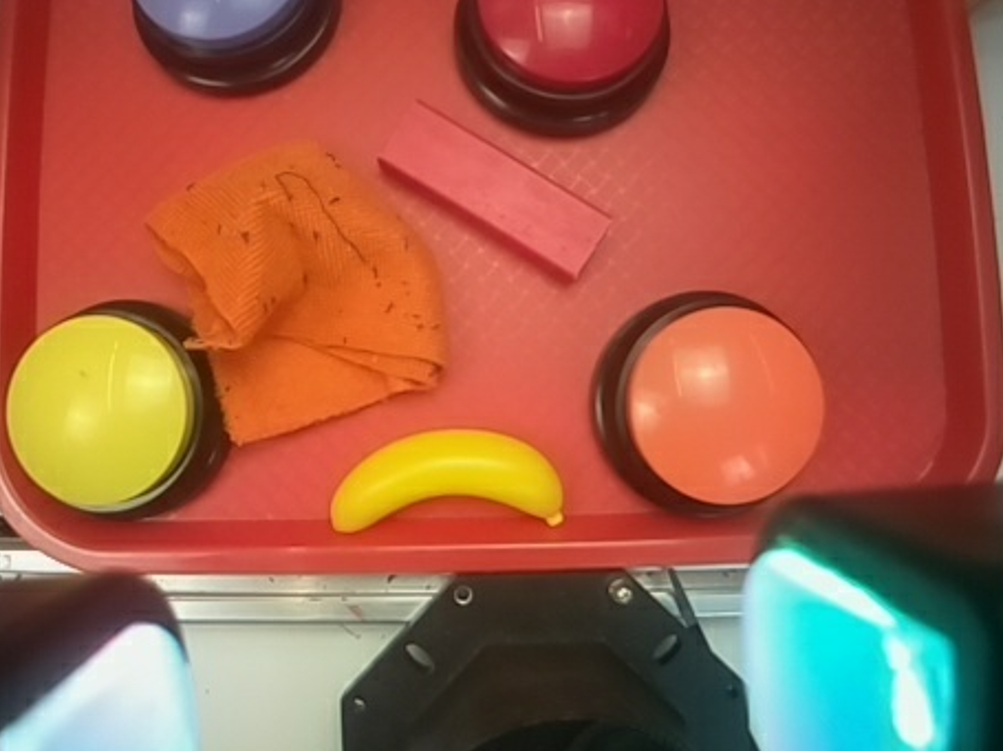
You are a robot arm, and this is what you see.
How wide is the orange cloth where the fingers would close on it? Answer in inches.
about 4 inches
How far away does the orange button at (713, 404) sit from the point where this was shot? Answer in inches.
about 11 inches
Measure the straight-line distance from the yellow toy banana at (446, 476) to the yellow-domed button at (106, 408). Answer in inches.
about 5 inches
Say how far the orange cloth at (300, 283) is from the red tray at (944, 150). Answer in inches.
about 11 inches
